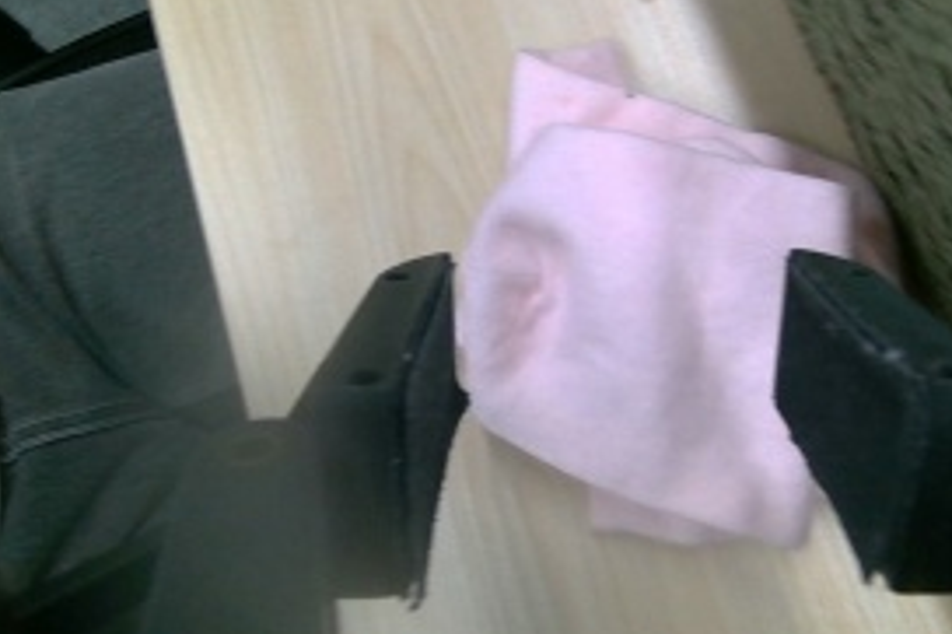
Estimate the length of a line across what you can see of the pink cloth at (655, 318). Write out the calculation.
Actual span ≈ 11.0 cm
Edge pixels: (594, 519), (717, 121)
Span in pixels = √((717 - 594)² + (519 - 121)²) = 417 px
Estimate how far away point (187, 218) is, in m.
0.326
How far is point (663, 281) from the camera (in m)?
0.170
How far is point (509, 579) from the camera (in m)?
0.197
